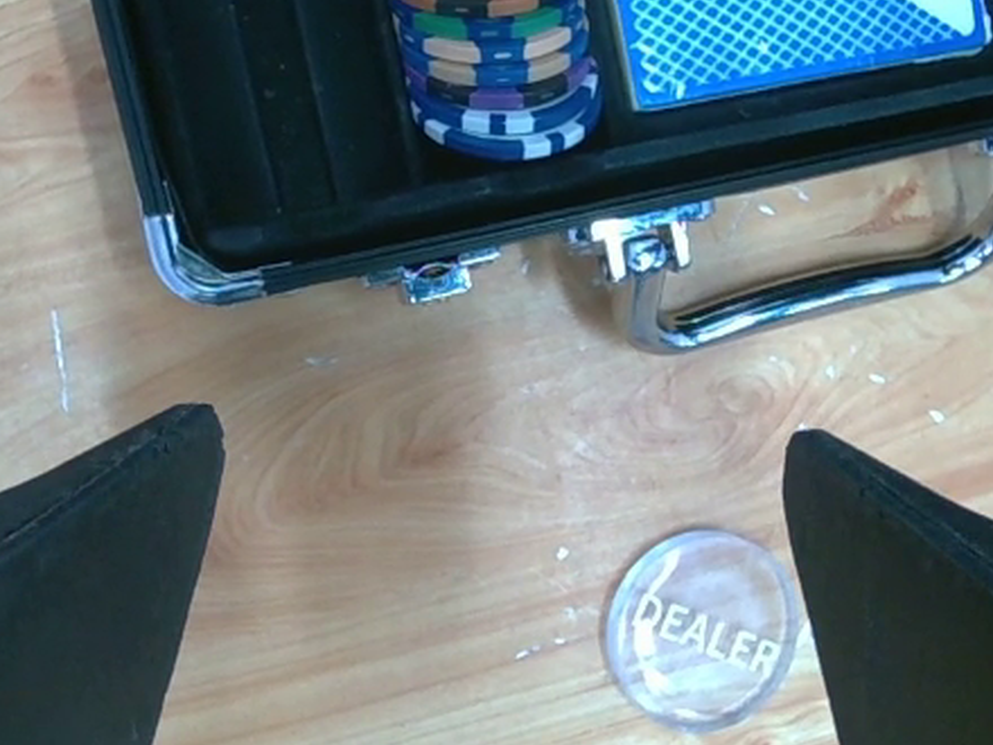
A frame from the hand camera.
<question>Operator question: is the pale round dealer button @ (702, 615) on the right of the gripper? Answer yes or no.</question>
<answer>yes</answer>
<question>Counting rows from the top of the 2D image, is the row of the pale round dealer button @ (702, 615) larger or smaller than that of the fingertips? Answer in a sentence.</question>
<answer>The row number is larger for the pale round dealer button @ (702, 615).</answer>
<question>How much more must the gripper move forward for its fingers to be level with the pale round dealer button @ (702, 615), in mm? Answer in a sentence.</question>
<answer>For the fingertips to be even with the pale round dealer button @ (702, 615), the arm must advance 21 mm.</answer>
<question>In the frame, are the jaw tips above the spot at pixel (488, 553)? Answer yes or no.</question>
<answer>Yes.</answer>
